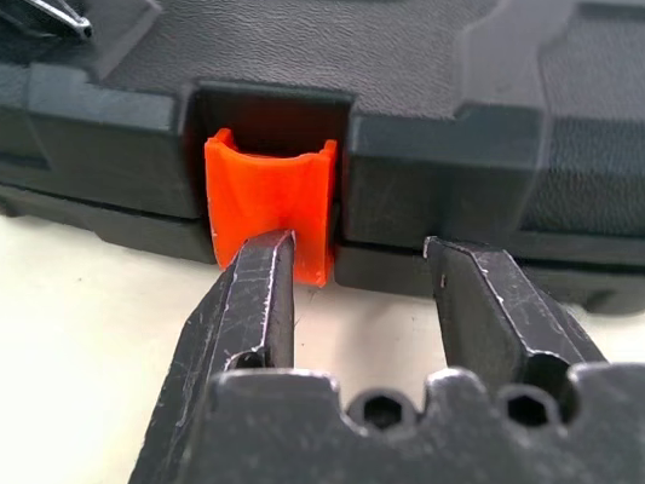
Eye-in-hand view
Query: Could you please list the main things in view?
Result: Black plastic case, orange latch, gripper jaws, pale surface
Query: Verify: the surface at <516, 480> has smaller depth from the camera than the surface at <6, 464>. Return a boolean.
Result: true
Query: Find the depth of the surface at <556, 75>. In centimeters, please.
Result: about 9.9 cm
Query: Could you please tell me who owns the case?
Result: I can't tell from the photo who owns it.
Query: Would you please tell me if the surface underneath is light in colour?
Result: Yes, the surface underneath is light in colour.
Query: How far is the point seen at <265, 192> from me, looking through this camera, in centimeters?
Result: about 10.1 cm
